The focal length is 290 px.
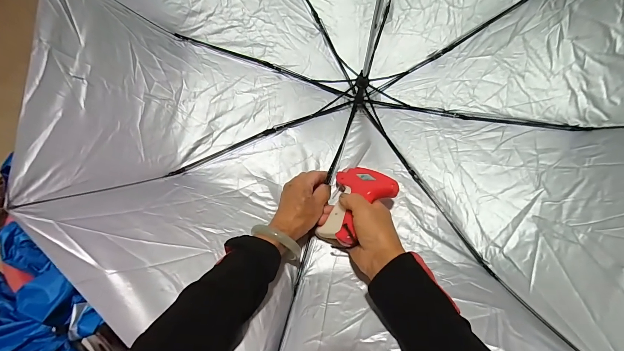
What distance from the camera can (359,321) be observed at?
35.2 cm

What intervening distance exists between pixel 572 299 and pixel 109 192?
587 mm

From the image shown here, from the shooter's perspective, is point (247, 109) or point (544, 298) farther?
point (247, 109)

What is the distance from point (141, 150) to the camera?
1.416 feet

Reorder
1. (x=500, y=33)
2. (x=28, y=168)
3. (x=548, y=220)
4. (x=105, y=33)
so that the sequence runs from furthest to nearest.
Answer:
(x=500, y=33) > (x=105, y=33) > (x=548, y=220) > (x=28, y=168)

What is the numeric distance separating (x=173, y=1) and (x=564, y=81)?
64.0cm

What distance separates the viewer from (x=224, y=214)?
42.4 centimetres

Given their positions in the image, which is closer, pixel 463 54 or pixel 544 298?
pixel 544 298

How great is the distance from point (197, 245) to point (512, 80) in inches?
21.28

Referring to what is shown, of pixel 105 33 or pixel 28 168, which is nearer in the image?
pixel 28 168

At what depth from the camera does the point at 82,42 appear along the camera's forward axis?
414 mm

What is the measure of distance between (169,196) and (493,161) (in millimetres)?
487

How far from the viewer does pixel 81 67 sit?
1.330 feet

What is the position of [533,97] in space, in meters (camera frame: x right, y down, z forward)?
(0.347, -0.122, 0.457)

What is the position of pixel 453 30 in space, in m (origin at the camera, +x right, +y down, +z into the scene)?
(0.249, -0.256, 0.512)

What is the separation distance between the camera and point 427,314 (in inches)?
12.06

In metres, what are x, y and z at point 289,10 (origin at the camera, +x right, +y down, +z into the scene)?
(-0.041, -0.307, 0.542)

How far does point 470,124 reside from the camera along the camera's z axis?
47.1 centimetres

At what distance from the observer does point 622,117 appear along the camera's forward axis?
1.306 ft

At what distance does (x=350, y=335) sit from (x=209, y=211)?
0.251 m

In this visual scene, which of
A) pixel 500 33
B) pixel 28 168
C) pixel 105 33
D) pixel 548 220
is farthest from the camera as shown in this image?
pixel 500 33

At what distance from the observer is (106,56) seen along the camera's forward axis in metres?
0.431

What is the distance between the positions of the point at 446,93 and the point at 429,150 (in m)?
0.108
